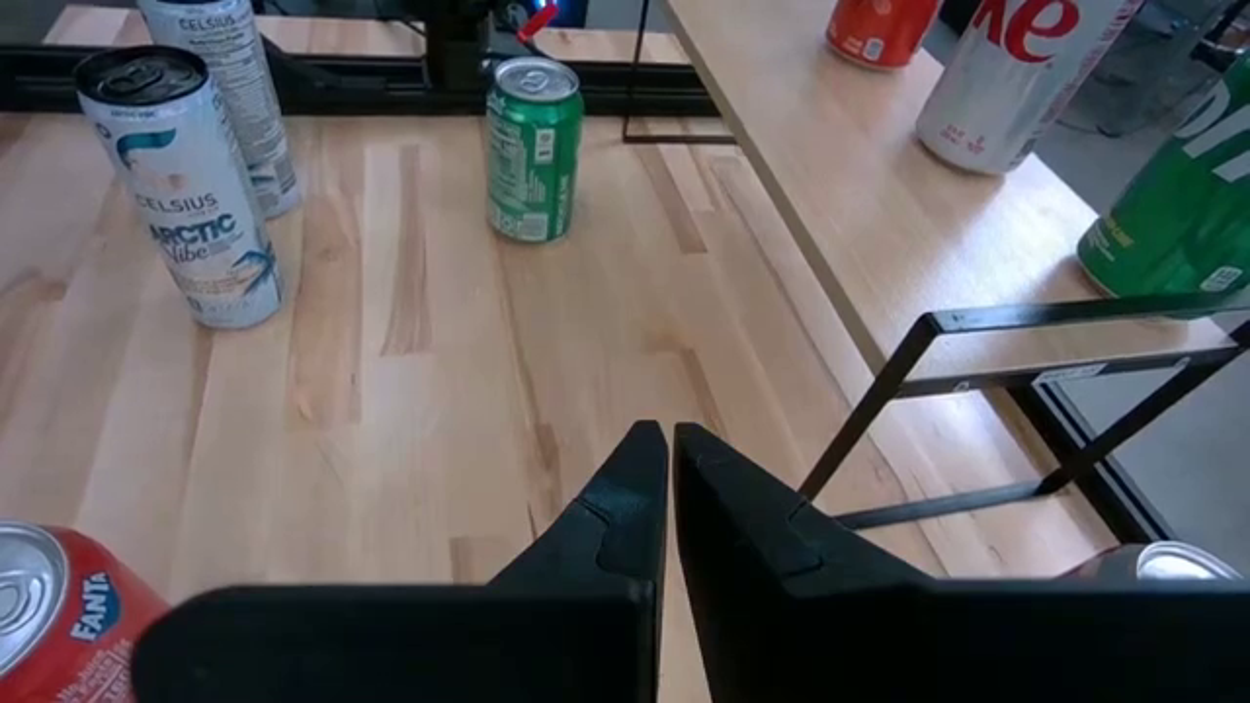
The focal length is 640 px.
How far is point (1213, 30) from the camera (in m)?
2.618
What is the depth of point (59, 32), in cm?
59.7
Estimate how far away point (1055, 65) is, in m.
0.315
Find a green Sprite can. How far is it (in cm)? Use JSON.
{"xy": [1168, 243], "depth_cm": 27.8}
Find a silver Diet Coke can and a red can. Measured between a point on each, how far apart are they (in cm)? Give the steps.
Silver Diet Coke can: pixel (1036, 41), depth ≈ 31.0 cm
Red can: pixel (866, 41), depth ≈ 43.6 cm
Gap across the image ≈ 7.0 cm
Depth gap = 43.6 − 31.0 = 12.6 cm
Distance = √(gap across the image² + depth gap²) = √(7.0² + 12.6²) = 14.4 cm
